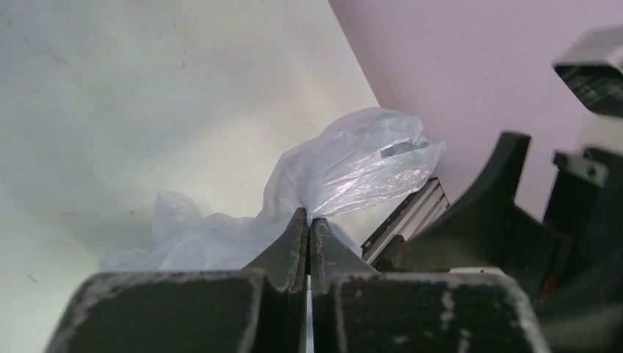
Prompt: Who's closer to the camera, the point at <120, 172> or the pale-blue trash bag at <360, 162>?
Response: The pale-blue trash bag at <360, 162>.

Prompt: Compared with the point at <53, 51>, is the point at <567, 318> closer to the camera?
Response: Yes.

Prompt: Please determine whether the point at <37, 19> is closer to the camera than the point at <564, 194>.
Response: No.

Prompt: Depth estimate for the point at <535, 81>, please.
Response: 548 millimeters.

Prompt: The point at <347, 173> — depth?
Response: 139 millimeters.

Prompt: Determine the distance from the point at <535, 81> to the pale-blue trash bag at <360, 162>.
Response: 574 millimeters.

